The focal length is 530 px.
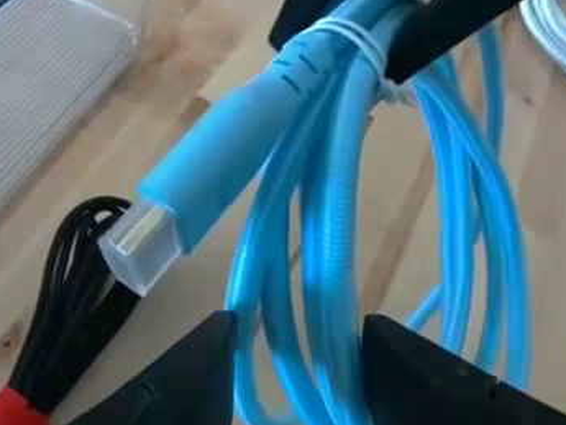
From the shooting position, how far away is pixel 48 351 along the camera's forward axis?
0.179 m

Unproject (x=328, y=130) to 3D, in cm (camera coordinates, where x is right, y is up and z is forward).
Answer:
(0.8, 1.5, 10.1)

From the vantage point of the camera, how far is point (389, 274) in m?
0.252

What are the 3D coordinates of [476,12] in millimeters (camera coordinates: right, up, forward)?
(39, 40, 111)

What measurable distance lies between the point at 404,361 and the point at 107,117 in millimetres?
220

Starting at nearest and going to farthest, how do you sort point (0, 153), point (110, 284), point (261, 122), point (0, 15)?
point (261, 122) < point (110, 284) < point (0, 153) < point (0, 15)

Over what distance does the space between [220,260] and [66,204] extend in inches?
2.90

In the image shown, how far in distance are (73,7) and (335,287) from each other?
10.57 inches

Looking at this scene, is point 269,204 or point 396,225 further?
point 396,225

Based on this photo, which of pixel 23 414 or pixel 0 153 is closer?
pixel 23 414

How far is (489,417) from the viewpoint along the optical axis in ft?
0.212

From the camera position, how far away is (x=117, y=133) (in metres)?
0.259

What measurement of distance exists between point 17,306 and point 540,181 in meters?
0.274

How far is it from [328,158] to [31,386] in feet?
0.454

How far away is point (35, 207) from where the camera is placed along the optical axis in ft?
0.751

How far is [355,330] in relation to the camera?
9.8cm

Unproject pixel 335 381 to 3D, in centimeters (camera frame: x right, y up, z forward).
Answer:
(0.9, -3.1, 9.7)

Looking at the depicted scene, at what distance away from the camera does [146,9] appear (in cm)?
30.7

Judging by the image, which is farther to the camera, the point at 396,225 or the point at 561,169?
the point at 561,169

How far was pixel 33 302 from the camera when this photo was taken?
0.207 meters

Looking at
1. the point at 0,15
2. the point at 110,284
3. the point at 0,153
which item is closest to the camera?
the point at 110,284

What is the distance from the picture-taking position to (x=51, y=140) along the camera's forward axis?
248 millimetres

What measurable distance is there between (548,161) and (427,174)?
0.080 metres
